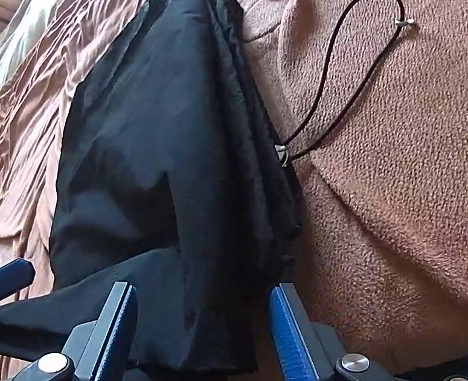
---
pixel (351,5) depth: 187 mm.
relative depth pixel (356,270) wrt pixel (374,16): -30 mm.
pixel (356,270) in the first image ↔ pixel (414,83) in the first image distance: 84 mm.
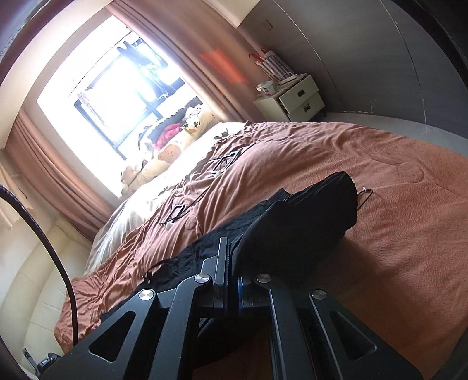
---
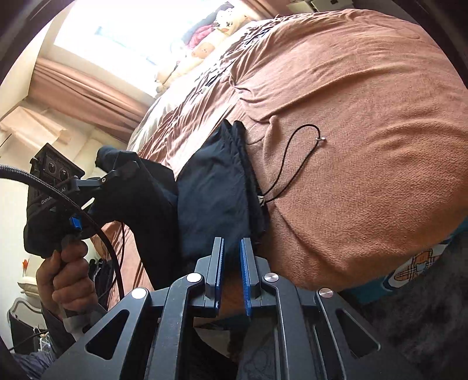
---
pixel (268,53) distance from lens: 308 mm.
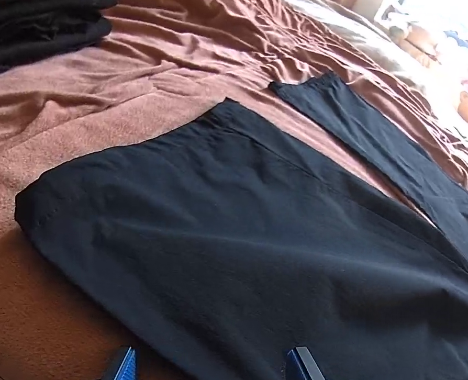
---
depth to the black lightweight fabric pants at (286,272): 146 mm.
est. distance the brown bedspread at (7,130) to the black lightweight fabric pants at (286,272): 185 mm.
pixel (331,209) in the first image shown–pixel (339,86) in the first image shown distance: 61 mm.
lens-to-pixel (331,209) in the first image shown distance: 160 mm.
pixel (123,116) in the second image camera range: 1537 mm.
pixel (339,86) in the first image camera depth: 177 mm.
